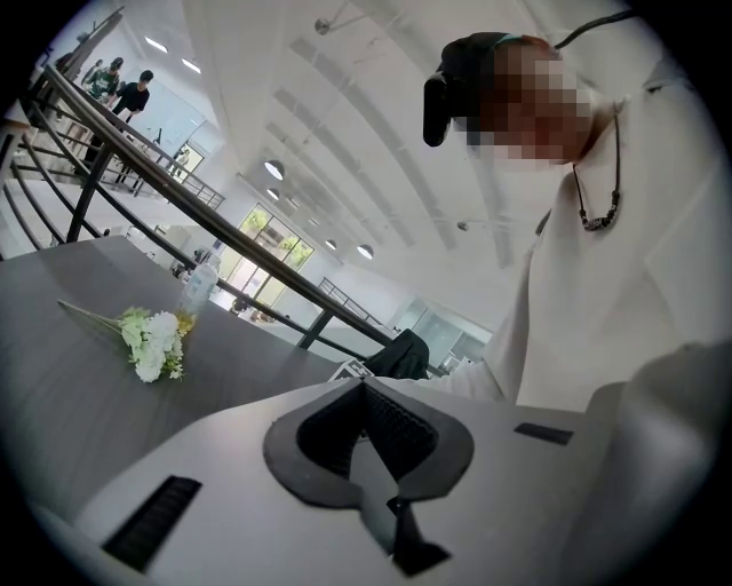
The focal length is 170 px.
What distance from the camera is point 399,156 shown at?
8.956 ft

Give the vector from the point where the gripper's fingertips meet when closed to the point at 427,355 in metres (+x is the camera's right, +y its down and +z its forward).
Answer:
(0.423, 0.373, 0.989)

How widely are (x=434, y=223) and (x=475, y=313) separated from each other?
7.280 ft

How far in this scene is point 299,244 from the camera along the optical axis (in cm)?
682.1

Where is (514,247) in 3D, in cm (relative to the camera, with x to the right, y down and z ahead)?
(279.2, -83.5, 257.0)

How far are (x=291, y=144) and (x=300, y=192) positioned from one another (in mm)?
2174

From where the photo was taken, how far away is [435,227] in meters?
3.762

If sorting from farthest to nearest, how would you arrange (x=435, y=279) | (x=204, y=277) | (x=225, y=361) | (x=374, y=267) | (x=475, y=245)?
1. (x=374, y=267)
2. (x=435, y=279)
3. (x=475, y=245)
4. (x=225, y=361)
5. (x=204, y=277)

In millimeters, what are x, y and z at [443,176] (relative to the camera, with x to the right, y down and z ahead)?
(1424, -2078, 2605)

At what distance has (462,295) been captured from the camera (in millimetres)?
3662

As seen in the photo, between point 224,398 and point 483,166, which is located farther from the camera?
point 483,166

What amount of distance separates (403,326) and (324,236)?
16.336 feet

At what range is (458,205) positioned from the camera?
292.4 cm

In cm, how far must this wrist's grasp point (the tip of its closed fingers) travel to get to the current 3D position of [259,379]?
47.5

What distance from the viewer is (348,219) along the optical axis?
5995 mm

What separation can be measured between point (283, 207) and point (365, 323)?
257.54 inches

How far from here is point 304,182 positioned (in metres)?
5.121

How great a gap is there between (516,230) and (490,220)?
511 millimetres

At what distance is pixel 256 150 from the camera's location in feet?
12.905

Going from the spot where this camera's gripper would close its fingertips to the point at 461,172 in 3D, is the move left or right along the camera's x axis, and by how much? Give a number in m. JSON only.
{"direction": "right", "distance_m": 1.568}

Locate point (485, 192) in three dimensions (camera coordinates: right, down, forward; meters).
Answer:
(1.832, -1.504, 2.077)

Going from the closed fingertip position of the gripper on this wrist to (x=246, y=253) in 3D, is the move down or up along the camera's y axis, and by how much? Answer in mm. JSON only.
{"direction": "up", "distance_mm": 218}

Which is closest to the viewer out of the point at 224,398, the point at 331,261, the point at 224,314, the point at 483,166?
the point at 224,398

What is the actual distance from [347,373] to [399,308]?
4685 mm

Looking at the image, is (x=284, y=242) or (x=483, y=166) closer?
(x=483, y=166)

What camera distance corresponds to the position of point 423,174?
9.437ft
